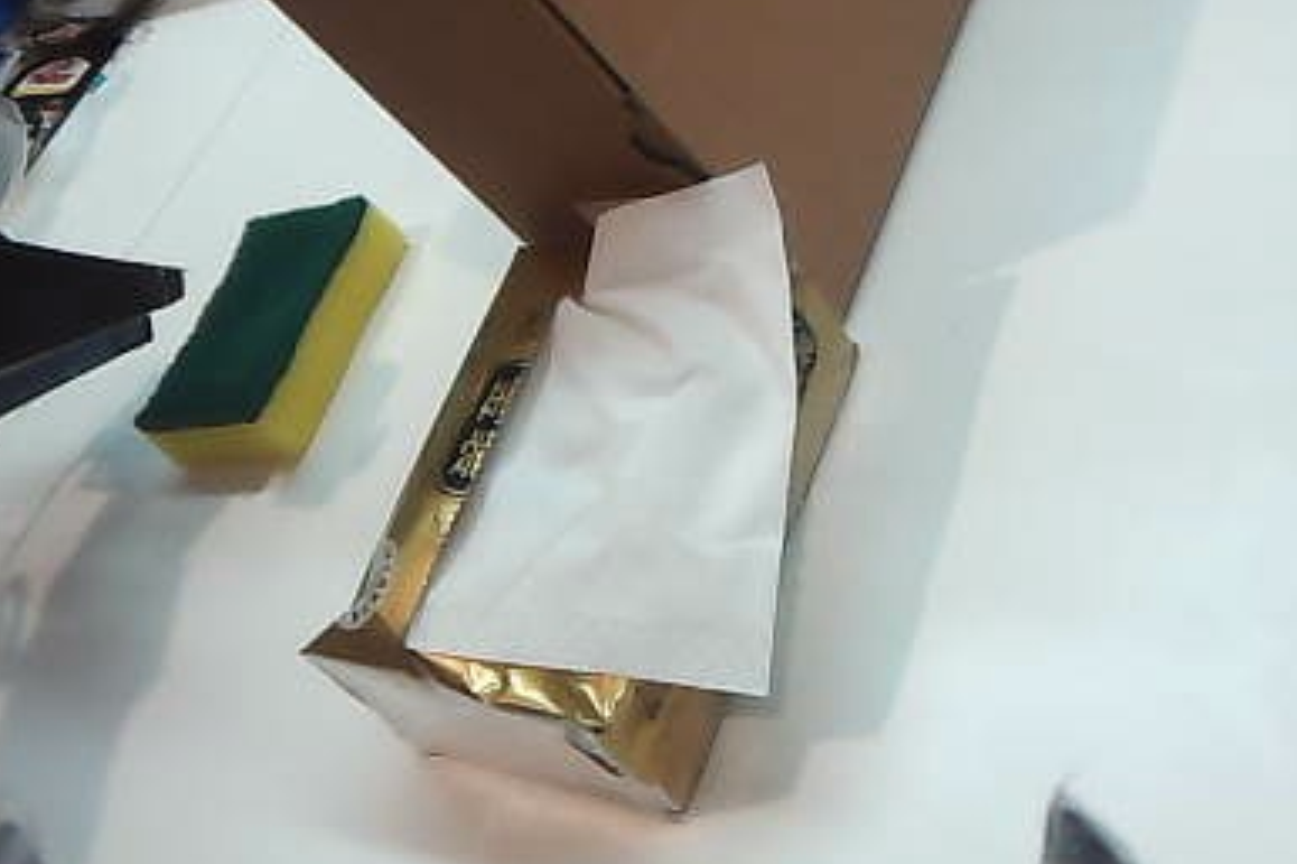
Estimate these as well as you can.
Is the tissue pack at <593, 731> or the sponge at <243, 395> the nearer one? The tissue pack.
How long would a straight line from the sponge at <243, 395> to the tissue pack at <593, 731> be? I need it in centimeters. Roughly 25.9 cm.
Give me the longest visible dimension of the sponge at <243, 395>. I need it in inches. Roughly 4.5 in.
